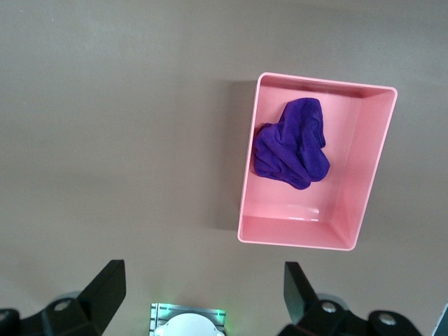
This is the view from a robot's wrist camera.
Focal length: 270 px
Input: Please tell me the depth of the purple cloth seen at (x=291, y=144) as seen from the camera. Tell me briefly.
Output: Estimated at 21.5 inches.
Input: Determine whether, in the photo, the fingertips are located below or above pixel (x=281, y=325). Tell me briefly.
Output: The fingertips appear above pixel (x=281, y=325) in the photo.
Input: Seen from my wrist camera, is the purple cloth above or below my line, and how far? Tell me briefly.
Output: 2.5 inches up in the wrist view.
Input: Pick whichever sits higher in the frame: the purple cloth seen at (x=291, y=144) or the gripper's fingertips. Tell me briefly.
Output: The purple cloth seen at (x=291, y=144) is higher in the frame.
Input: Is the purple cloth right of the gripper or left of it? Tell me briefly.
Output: Pretty sure it's right.
